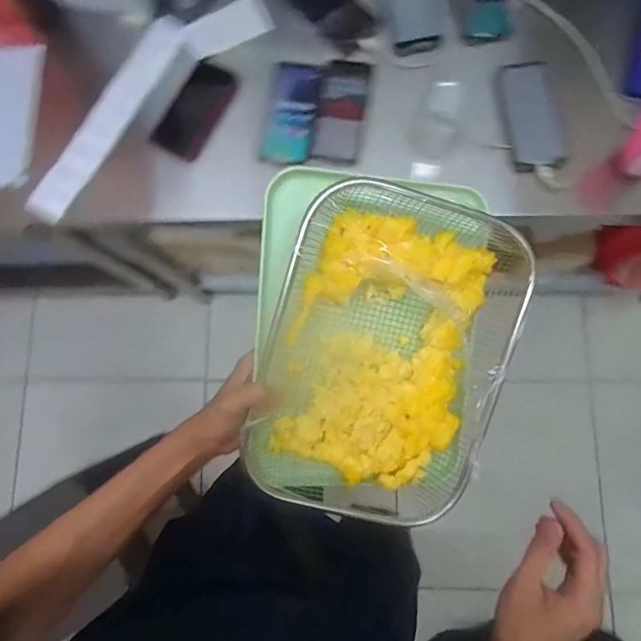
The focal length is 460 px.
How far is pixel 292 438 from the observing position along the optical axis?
450 millimetres

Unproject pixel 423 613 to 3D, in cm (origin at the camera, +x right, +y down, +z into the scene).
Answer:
(29.5, 84.1, 132.0)

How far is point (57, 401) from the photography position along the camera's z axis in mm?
1669

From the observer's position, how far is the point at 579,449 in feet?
4.99

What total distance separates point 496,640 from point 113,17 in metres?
0.96

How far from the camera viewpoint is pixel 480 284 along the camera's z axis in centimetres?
44.3

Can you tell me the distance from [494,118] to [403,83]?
0.15 metres

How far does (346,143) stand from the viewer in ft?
2.36

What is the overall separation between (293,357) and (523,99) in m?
0.57

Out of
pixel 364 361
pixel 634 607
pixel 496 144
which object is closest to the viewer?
pixel 364 361

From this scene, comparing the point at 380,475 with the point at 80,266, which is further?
the point at 80,266

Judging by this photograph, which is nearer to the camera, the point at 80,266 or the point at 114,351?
the point at 80,266

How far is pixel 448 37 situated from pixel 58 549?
0.85 m

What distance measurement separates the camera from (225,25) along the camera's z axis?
75.1 centimetres

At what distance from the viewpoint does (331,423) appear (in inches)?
18.08

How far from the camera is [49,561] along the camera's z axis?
36.6cm

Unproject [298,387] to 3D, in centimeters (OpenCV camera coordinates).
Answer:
(-2.1, 6.6, 45.2)

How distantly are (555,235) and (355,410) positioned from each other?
921 mm

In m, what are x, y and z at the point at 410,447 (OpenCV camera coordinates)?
(0.089, 0.125, 0.454)

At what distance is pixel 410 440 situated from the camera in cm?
45.3

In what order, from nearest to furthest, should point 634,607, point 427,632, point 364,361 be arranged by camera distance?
point 364,361 < point 427,632 < point 634,607

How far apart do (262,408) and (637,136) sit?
0.64 meters
